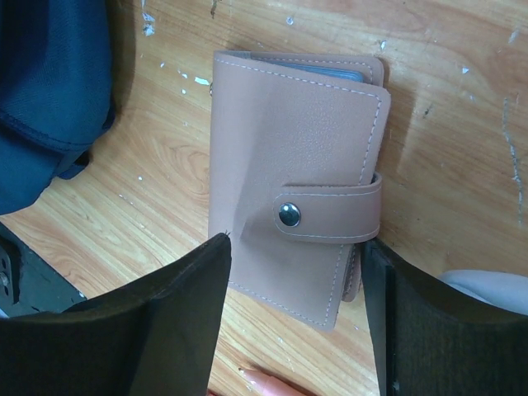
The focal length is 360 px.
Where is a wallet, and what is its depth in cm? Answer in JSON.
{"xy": [293, 165], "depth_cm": 13.1}
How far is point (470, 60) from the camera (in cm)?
11.5
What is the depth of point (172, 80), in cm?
17.6
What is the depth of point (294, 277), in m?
0.143
